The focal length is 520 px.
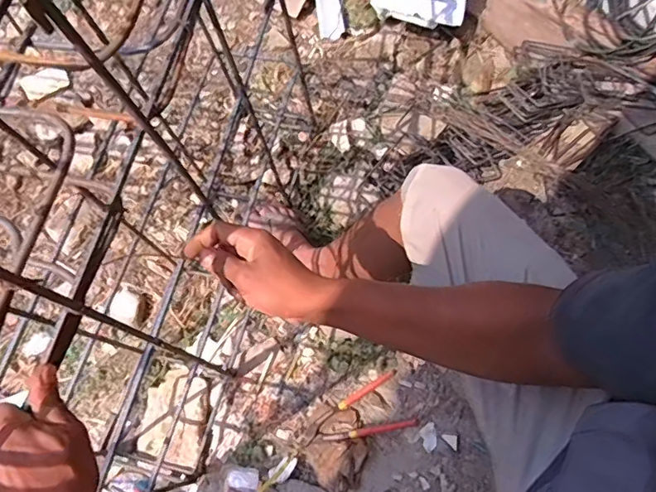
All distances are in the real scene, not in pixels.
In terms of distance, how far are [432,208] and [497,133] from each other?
1.812ft

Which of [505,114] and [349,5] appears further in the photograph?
[349,5]

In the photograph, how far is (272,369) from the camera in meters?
1.010

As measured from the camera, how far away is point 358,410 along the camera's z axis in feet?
3.178

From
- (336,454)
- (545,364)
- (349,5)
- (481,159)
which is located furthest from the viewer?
(349,5)

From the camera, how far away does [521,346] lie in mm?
471

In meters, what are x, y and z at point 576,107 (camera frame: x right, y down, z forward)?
(0.558, -0.311, 1.167)

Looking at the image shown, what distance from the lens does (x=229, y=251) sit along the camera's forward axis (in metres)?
0.531

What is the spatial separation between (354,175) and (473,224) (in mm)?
515

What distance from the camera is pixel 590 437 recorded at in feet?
1.395

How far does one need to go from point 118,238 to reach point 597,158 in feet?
3.462

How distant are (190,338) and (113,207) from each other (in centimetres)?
58.6

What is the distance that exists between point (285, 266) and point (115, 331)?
0.669m

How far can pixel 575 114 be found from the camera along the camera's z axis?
3.826 ft

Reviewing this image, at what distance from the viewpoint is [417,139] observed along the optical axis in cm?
113.6

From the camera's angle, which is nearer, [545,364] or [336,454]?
[545,364]

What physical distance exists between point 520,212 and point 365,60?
0.490 m

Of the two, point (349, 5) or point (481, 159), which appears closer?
point (481, 159)

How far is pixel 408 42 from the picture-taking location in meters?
1.247

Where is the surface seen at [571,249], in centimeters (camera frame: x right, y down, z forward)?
(49.8, 0.8, 106.7)

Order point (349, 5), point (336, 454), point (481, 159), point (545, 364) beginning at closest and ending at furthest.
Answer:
point (545, 364), point (336, 454), point (481, 159), point (349, 5)

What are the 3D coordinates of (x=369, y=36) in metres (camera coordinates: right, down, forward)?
(0.099, -0.507, 1.257)

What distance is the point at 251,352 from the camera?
3.334 ft
